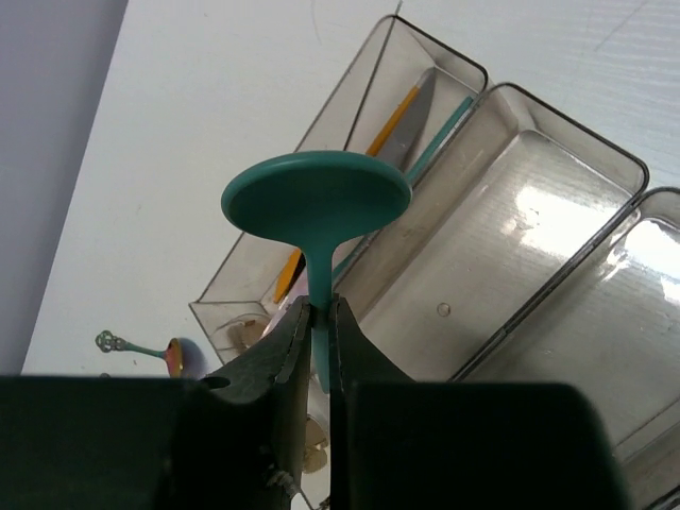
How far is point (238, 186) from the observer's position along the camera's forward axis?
10.3 cm

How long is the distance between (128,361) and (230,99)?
30.1 cm

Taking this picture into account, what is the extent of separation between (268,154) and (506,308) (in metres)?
0.225

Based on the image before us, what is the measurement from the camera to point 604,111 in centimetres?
21.4

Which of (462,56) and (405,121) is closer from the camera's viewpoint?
(462,56)

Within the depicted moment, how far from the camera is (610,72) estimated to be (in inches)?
8.40

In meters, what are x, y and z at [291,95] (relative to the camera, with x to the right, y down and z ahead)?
(-0.040, -0.135, 0.338)

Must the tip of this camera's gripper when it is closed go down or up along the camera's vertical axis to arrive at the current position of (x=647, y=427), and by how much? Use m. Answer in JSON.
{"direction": "down", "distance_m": 0.063}

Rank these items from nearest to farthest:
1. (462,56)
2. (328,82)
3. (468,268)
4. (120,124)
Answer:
(462,56), (468,268), (328,82), (120,124)

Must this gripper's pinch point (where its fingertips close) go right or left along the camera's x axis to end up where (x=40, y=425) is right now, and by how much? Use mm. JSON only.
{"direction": "left", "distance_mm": 17}

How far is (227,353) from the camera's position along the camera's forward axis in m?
0.276

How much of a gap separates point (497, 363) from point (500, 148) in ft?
0.407

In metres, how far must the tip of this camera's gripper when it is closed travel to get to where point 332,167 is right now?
0.063

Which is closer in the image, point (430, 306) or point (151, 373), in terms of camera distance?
point (430, 306)

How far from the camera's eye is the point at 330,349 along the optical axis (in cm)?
9.7

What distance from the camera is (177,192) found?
0.419 metres

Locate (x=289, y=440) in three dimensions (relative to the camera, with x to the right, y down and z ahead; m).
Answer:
(-0.011, 0.040, 0.092)

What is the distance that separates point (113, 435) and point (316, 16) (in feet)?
1.188

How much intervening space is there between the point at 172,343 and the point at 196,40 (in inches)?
11.86

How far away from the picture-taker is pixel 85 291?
20.48 inches

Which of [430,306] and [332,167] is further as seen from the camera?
[430,306]

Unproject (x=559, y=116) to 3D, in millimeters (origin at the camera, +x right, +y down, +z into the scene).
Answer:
(91, -60, 171)

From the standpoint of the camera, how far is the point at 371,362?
0.289ft

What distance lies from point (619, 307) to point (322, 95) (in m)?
0.244

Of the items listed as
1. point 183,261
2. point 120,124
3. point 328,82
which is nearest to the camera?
point 328,82

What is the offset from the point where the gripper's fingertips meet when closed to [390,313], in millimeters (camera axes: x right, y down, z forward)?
(39, 18, 126)

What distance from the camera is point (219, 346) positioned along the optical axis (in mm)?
278
